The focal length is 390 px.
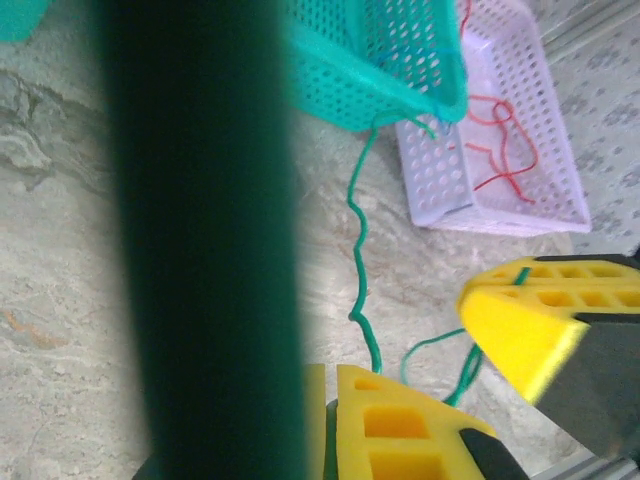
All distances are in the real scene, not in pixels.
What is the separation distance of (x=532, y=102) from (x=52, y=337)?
607mm

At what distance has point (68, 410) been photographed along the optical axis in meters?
0.206

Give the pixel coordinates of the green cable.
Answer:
(357, 240)

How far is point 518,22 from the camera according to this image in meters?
0.560

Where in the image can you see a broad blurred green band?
(200, 240)

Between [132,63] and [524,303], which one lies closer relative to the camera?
[524,303]

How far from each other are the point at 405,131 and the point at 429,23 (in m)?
0.102

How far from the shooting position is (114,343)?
0.226 meters

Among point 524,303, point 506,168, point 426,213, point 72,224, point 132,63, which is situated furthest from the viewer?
point 506,168

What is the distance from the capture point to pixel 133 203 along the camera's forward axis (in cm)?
25.1

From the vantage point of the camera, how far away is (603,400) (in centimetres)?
12.5

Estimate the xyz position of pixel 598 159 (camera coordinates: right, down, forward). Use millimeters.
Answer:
(484, -144, 686)

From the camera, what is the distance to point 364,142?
0.399 metres

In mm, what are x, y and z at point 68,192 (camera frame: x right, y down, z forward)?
(-153, -29, 231)

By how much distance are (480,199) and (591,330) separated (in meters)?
0.407

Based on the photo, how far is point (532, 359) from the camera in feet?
0.420

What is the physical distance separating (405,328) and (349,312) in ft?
0.222

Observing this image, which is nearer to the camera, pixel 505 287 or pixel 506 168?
pixel 505 287

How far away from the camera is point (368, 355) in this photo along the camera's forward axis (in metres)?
0.334
